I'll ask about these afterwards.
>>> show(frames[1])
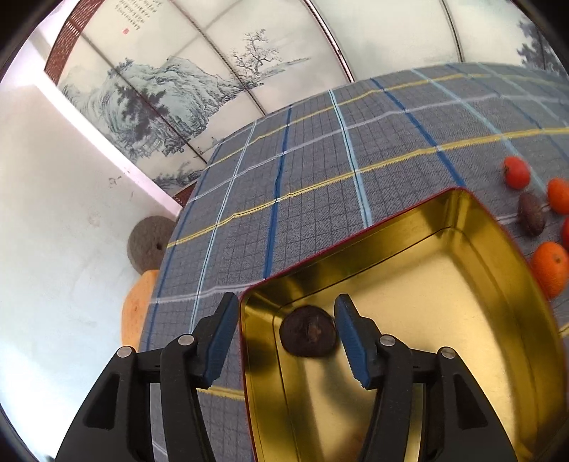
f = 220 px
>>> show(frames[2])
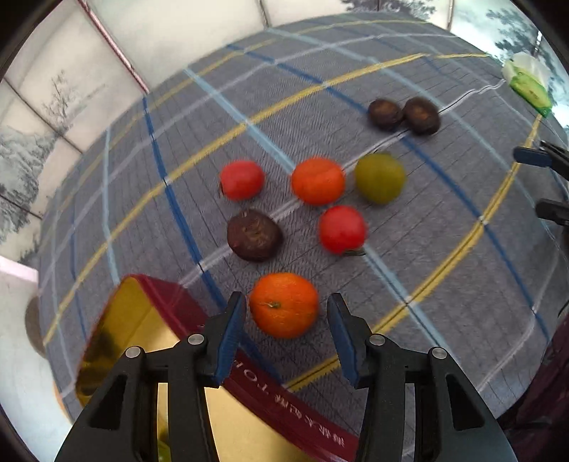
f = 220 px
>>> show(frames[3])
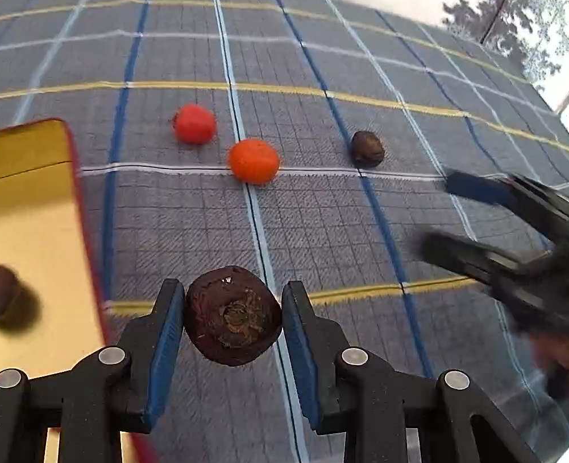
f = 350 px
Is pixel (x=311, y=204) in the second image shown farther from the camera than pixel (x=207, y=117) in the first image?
No.
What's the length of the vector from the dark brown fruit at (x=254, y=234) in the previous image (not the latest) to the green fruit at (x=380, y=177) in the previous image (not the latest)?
About 88 mm.
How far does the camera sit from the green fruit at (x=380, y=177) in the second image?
About 127 mm.
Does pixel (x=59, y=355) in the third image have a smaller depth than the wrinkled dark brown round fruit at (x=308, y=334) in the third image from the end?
No.
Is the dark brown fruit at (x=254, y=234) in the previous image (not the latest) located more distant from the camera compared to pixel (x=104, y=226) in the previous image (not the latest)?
No.
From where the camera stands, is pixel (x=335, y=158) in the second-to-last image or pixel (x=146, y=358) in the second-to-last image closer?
Pixel (x=146, y=358) in the second-to-last image.
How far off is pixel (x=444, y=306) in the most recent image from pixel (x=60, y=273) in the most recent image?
About 278 mm.
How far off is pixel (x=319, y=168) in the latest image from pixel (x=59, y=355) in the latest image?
About 241 mm.
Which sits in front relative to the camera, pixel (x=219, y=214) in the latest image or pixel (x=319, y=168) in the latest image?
Pixel (x=219, y=214) in the latest image.
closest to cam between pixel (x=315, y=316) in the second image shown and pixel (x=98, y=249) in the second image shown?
Pixel (x=315, y=316) in the second image shown.
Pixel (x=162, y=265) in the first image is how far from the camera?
About 341 mm.
